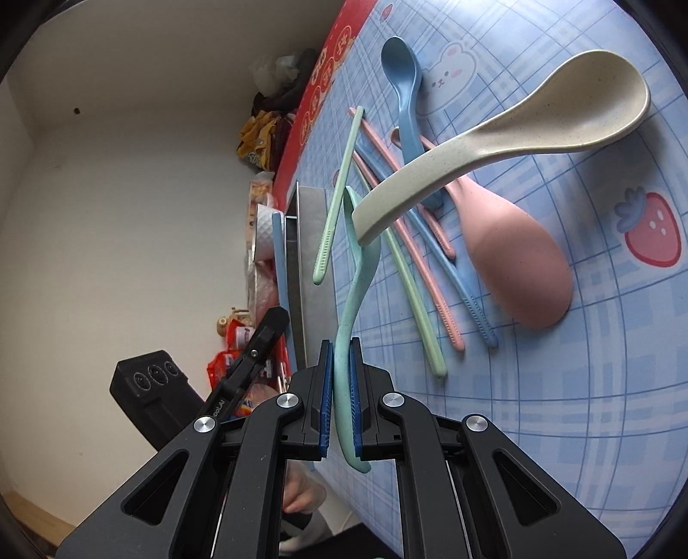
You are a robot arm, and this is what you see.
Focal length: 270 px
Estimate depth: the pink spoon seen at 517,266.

About 8.0 centimeters

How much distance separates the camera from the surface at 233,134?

About 108.8 centimeters

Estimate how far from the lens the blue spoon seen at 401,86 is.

About 14.9 centimeters

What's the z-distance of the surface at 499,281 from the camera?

About 8.9 centimeters

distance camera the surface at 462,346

About 12.3 centimeters

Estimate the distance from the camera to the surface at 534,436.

About 7.6 centimeters

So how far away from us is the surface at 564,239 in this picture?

About 7.2 centimeters

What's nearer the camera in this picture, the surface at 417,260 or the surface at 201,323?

The surface at 417,260

